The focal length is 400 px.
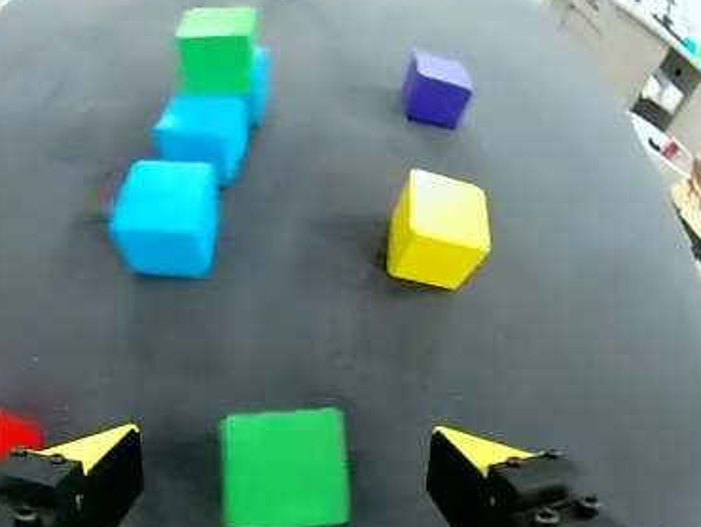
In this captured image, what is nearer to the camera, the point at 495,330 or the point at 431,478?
the point at 431,478

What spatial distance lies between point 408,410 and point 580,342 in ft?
0.317

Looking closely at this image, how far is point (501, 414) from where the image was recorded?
14.0 centimetres

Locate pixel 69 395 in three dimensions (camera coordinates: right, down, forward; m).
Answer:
(-0.097, 0.046, 0.108)

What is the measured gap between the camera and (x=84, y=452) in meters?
0.070

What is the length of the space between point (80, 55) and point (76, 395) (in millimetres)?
239

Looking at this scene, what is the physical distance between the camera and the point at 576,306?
0.576 feet

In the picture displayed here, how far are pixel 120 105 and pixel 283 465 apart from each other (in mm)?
203

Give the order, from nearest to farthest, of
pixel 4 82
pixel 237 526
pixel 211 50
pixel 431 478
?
pixel 237 526 → pixel 431 478 → pixel 211 50 → pixel 4 82

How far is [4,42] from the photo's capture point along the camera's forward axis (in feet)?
0.700

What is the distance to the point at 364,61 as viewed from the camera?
0.798ft

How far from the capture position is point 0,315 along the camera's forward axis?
0.113 metres

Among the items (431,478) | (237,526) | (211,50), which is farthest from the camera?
(211,50)

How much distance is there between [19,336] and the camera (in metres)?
0.112

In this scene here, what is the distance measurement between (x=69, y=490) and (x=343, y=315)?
11.0 centimetres

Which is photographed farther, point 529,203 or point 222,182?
point 529,203

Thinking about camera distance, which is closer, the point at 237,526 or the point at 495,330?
the point at 237,526

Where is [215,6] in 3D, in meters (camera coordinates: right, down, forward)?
(-0.099, -0.211, 0.261)

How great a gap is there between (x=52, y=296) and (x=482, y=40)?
0.372 m

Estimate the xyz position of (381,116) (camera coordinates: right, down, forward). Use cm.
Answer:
(1.9, -8.2, 21.3)

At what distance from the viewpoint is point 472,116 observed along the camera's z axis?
0.234 meters

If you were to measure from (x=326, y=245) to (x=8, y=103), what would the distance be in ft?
0.763

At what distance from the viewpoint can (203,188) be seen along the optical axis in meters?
0.127
